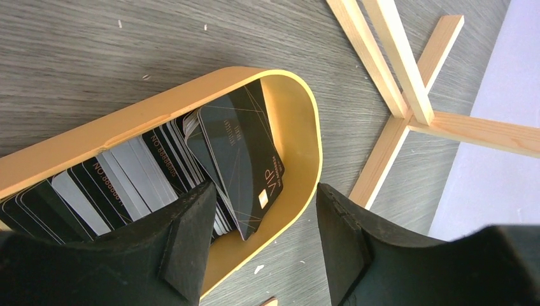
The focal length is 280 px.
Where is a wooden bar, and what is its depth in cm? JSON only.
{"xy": [514, 138], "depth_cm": 24.0}
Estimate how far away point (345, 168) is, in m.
0.289
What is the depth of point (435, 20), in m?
0.321
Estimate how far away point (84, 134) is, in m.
0.110
